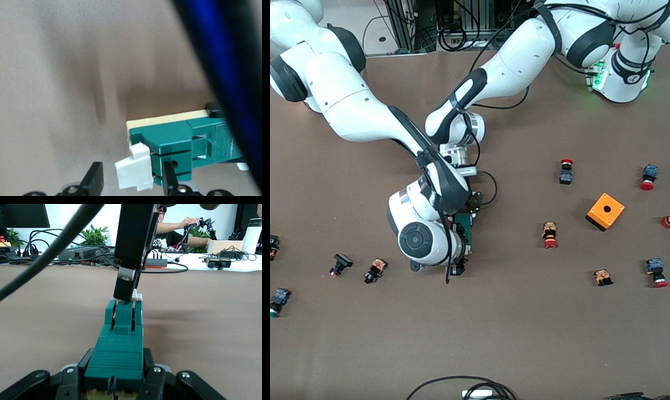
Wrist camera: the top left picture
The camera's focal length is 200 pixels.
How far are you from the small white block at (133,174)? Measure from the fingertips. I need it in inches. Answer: I'd put it at 0.7in.
